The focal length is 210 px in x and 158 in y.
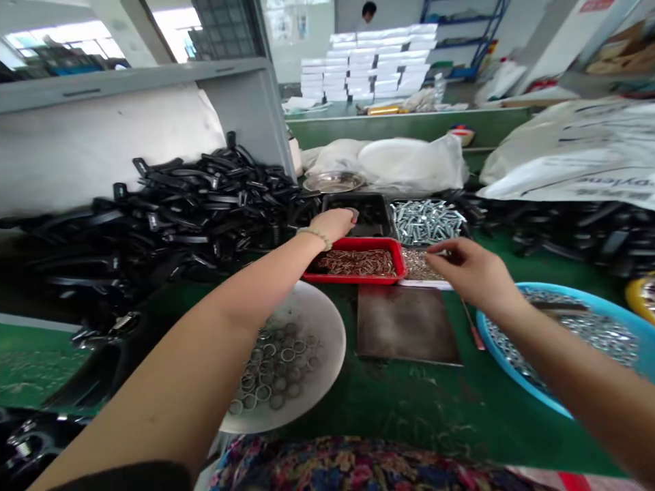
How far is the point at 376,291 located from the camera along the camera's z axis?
41.3 centimetres

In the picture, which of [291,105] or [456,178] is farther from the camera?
[291,105]

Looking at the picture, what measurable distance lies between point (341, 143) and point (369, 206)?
0.35 m

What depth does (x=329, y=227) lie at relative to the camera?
33.8 centimetres

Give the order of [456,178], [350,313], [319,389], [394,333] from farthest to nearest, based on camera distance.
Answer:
1. [456,178]
2. [350,313]
3. [394,333]
4. [319,389]

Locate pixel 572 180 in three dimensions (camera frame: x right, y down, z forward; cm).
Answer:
(46.4, -16.5, 42.0)

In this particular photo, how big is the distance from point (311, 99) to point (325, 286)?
2010 millimetres

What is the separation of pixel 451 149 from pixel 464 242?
1.361 ft

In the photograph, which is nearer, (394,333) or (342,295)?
(394,333)

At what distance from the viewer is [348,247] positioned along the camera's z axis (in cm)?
47.8

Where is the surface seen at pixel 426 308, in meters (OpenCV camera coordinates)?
(0.172, 0.145, 0.384)

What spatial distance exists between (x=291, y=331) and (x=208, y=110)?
27.10 inches

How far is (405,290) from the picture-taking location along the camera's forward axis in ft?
1.35

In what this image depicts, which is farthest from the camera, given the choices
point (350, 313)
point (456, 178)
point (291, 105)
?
point (291, 105)

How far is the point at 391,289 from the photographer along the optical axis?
41.5 cm

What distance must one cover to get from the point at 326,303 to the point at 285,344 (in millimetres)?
108

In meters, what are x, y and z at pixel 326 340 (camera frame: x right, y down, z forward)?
(-0.003, 0.206, 0.349)

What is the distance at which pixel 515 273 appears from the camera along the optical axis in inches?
19.22

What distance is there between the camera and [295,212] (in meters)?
0.50

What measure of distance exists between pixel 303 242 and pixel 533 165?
535 mm

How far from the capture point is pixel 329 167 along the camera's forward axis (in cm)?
68.9

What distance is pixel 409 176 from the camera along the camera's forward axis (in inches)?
23.56
